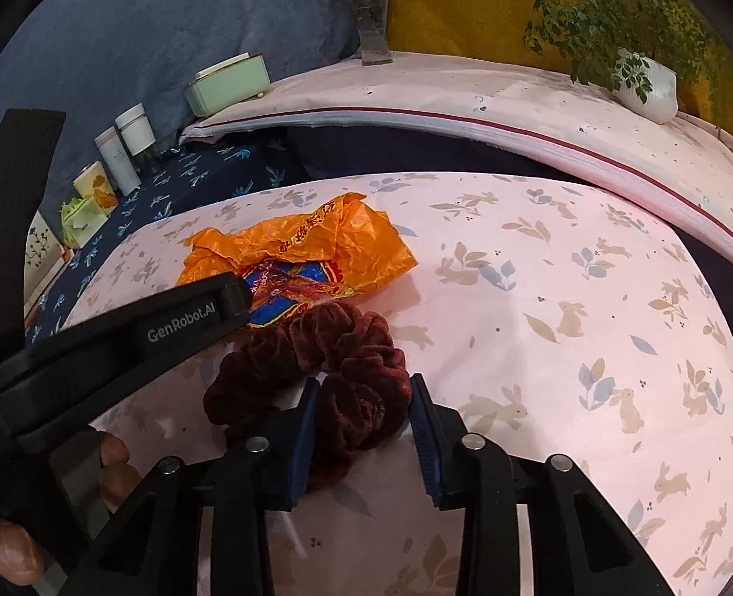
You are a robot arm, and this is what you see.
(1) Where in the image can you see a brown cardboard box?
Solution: I don't see any brown cardboard box in this image.
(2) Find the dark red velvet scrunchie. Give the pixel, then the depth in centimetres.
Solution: (325, 365), 12.4 cm
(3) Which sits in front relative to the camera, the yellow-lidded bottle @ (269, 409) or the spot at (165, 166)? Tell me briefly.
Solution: I can't answer that: there isn't a yellow-lidded bottle in the photo.
